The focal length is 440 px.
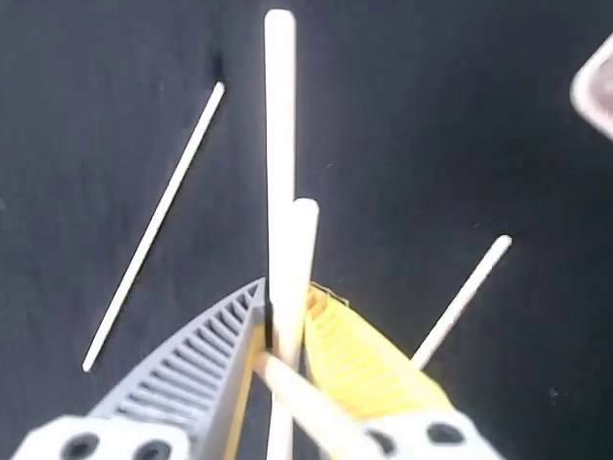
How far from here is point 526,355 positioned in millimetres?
254

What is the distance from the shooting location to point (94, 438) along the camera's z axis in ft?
0.235

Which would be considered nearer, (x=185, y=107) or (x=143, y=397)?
(x=143, y=397)

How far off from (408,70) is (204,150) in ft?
0.439

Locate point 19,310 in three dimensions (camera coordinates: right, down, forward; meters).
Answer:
(-0.190, 0.053, 0.290)

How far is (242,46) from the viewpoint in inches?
10.78

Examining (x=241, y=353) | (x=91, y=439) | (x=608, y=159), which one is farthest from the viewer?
(x=608, y=159)

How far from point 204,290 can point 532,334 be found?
0.637ft

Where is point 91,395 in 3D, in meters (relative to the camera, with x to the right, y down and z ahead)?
(-0.139, 0.107, 0.285)

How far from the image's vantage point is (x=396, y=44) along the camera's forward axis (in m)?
0.264

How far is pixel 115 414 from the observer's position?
8.0 cm

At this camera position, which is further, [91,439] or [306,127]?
[306,127]

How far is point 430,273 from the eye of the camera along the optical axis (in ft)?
0.854

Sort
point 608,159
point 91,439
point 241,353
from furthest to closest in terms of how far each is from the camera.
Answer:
point 608,159
point 241,353
point 91,439

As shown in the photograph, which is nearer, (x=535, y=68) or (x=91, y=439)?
(x=91, y=439)

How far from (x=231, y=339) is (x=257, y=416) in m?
0.187

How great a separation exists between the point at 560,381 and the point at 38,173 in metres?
0.344

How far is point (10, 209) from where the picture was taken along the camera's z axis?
0.954ft

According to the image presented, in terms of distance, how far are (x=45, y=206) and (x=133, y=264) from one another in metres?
0.072

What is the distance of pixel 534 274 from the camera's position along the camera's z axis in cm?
25.4

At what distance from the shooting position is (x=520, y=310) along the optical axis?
0.836 feet

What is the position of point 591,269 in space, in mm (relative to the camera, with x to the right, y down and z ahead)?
(158, 22, 251)

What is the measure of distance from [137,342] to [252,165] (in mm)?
135
